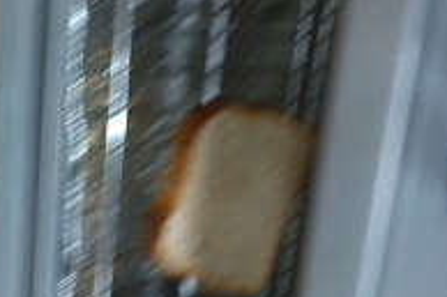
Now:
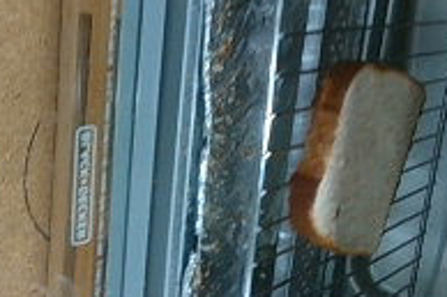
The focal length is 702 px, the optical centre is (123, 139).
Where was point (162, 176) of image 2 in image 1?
[36, 197]
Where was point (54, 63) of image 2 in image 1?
out of view
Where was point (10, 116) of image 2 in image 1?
out of view
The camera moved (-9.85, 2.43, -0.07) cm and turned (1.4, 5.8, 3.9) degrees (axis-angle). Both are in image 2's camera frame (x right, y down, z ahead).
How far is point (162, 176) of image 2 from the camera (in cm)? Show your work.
In image 1: (36, 197)
Lens distortion: small
Corrected for the turn = (36, 197) rotated by (-1.4, -5.8, -3.9) degrees = (-33, 224)
Shift in x = -33 - 162 = -195 px
Pixels from centre = -33 - 123 = -156 px
Depth = (focal length · move right - pixels from centre · move ahead) / shift = (702 · (-9.85) - (-156) · (-0.07)) / (-195) = (-6914.7 - 10.92) / (-195) = -6925.62 / (-195) = 35.5 cm
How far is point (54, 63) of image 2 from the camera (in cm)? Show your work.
In image 1: out of view, so can't triangulate
Depth by eye ≈ 38.6 cm
